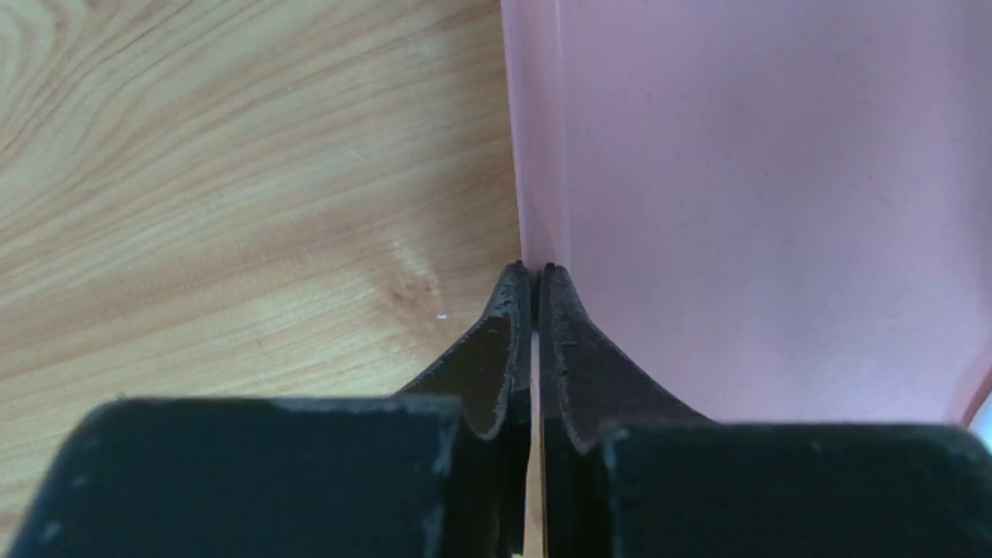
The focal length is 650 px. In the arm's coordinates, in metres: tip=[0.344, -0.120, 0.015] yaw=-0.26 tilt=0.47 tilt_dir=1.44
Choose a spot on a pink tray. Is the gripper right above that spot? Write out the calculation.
Pink tray: at (839, 24)
Spot straight below the gripper: (539, 264)
Gap right in the picture ≈ 0.059 m
Gap up in the picture ≈ 0.057 m
Picture right, in the arm's axes = (cos(yaw), sin(yaw)) = (cos(-0.26), sin(-0.26)) = (0.966, -0.257)
Picture up, in the arm's axes = (-sin(yaw), cos(yaw)) = (0.257, 0.966)
Move = gap right × picture right + gap up × picture up = 0.059 × (0.966, -0.257) + 0.057 × (0.257, 0.966) = (0.072, 0.040) m
New position = tip + move = (0.344, -0.120) + (0.072, 0.040) = (0.416, -0.080) m
Distance to move = √(0.072² + 0.040²) = 0.082 m
Lined up (within 0.02 m)? 0.082 ≥ 0.02, so no
